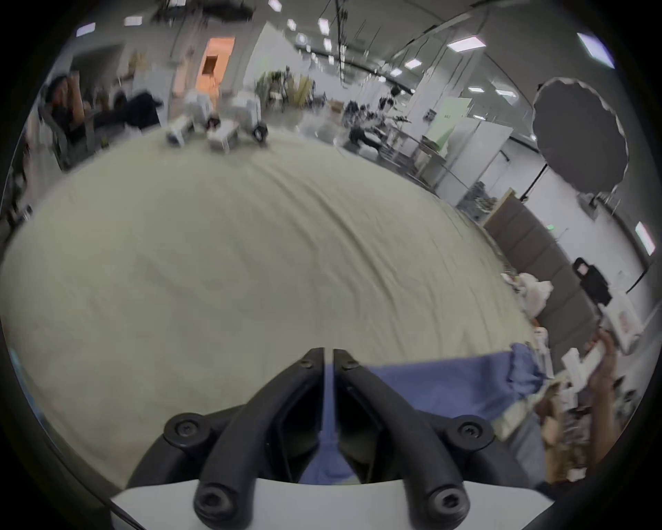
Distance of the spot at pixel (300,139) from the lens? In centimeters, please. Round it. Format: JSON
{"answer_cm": 68}
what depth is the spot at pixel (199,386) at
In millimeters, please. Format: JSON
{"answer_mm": 117}
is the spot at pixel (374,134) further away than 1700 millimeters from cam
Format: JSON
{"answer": true}
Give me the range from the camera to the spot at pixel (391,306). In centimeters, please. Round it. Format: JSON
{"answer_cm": 28}
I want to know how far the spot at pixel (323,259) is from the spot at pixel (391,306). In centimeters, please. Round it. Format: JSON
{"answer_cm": 12}
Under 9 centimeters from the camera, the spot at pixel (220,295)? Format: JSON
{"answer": false}
